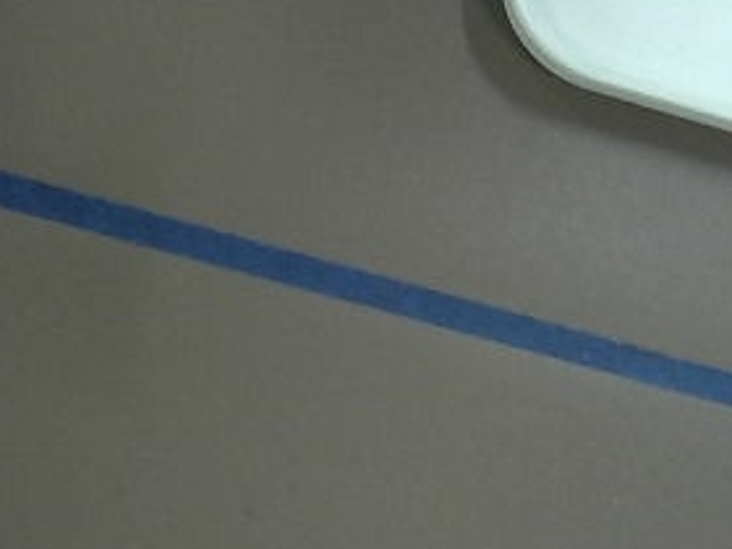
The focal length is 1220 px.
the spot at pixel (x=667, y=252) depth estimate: 36.6 cm
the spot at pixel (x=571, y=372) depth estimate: 35.2 cm
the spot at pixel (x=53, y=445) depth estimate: 31.7 cm
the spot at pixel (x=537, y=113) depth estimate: 36.7 cm
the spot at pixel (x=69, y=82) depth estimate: 33.9 cm
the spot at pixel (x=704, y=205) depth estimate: 37.2 cm
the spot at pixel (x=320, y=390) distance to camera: 33.5 cm
